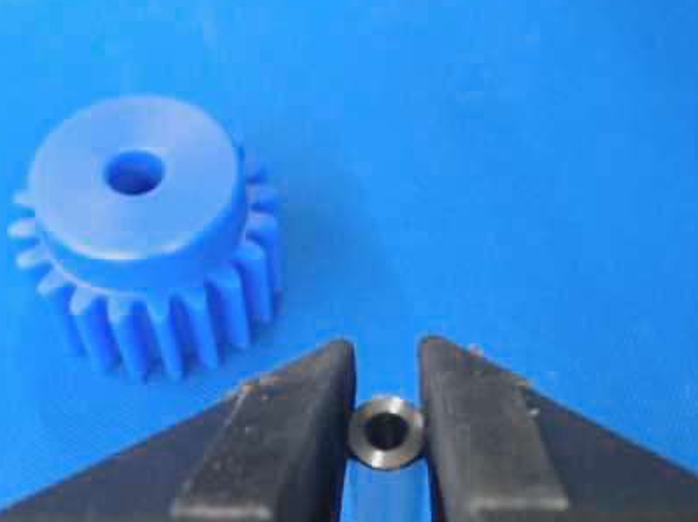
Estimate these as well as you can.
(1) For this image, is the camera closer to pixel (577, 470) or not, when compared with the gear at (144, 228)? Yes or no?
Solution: Yes.
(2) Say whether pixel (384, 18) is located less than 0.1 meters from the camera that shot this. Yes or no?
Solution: No.
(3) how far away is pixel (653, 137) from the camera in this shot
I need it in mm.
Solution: 329 millimeters.
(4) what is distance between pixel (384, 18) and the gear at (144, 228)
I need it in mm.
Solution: 138 millimeters.
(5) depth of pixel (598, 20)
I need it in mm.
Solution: 360 millimeters.
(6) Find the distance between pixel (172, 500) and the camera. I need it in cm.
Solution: 9.9 centimeters.
